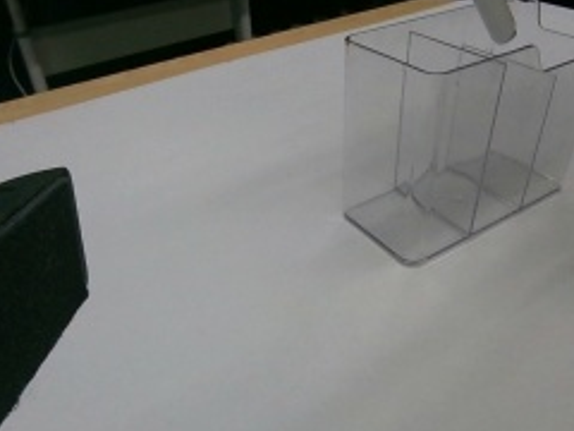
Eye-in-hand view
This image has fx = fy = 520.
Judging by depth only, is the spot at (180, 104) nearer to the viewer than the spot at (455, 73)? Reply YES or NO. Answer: NO
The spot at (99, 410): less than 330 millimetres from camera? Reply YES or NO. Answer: YES
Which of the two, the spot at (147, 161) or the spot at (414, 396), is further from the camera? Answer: spot at (147, 161)
